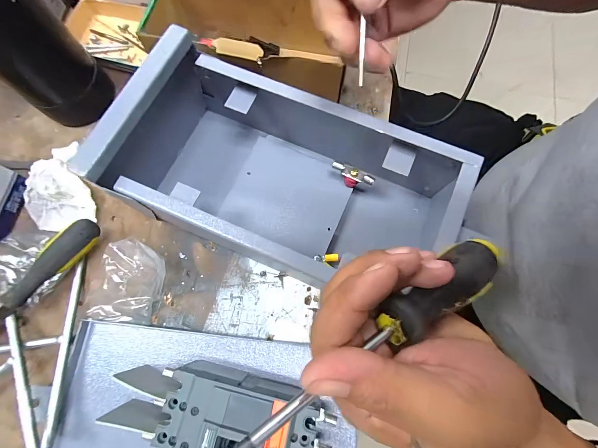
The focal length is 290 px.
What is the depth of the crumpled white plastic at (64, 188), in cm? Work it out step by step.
Edges: (73, 141), (96, 222)
Real size ≈ 9.7 cm
Size in pixels = √((96 - 73)² + (222 - 141)²) = 84 px
Distance from the camera = focal length × real size / size in pixels = 290 × 9.7 / 84 = 33.5 cm
